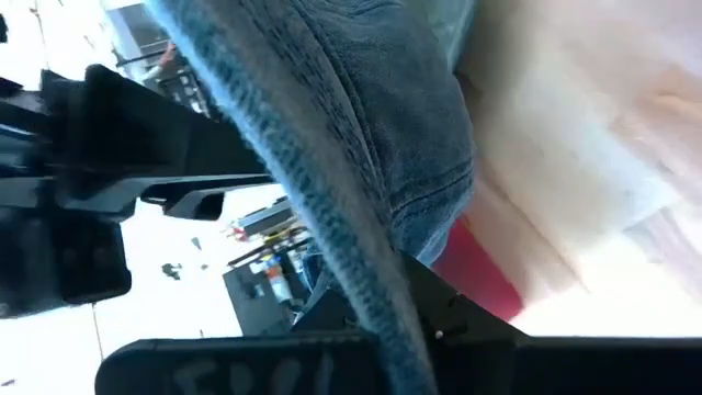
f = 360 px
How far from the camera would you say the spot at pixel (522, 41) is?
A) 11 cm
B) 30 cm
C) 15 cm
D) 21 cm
D)
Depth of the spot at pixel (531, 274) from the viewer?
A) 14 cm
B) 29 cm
B)
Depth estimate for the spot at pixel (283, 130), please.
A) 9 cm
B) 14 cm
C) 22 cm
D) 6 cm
D)
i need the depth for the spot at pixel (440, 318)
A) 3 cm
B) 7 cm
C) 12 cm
B)
